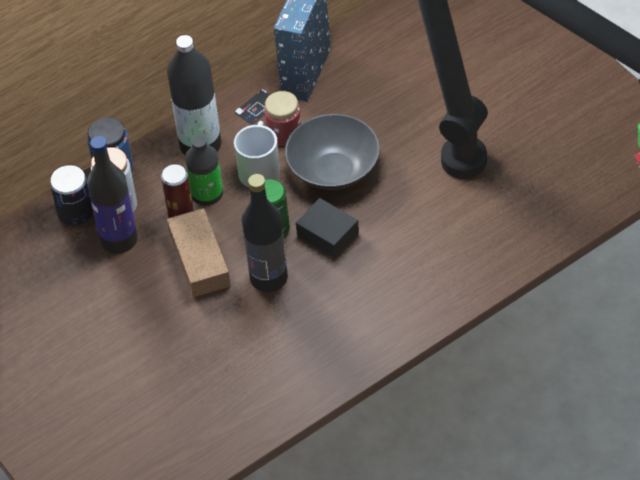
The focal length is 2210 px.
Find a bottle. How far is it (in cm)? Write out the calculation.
Position in the image: (203, 172)
Edge pixels: (188, 172), (219, 167)
Span in the image = sqrt((219 - 188)^2 + (172 - 167)^2) = 31 px
Actual span: about 6.4 cm
Distance = focal length * actual span / span in the image = 2210 * 6.4 / 31 = 456.3 cm
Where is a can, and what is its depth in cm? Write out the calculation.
Position in the image: (71, 195)
Edge pixels: (65, 166), (76, 225)
Span in the image = sqrt((76 - 65)^2 + (225 - 166)^2) = 60 px
Actual span: about 12.5 cm
Distance = focal length * actual span / span in the image = 2210 * 12.5 / 60 = 460.4 cm
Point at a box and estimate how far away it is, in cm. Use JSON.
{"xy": [302, 45], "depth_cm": 451.2}
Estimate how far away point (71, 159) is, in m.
5.079
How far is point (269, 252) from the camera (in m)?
4.252
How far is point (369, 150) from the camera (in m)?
4.518
